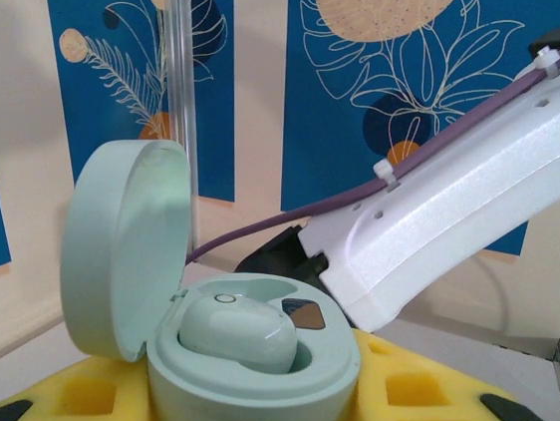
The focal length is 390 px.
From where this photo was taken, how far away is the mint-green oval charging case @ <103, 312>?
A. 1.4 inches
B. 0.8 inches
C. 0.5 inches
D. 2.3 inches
D.

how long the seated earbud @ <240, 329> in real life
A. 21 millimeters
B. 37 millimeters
A.

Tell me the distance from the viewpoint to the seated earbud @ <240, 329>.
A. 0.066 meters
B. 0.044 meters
A.

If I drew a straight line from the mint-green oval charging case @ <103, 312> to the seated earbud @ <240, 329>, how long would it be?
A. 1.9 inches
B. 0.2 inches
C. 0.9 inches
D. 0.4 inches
C.

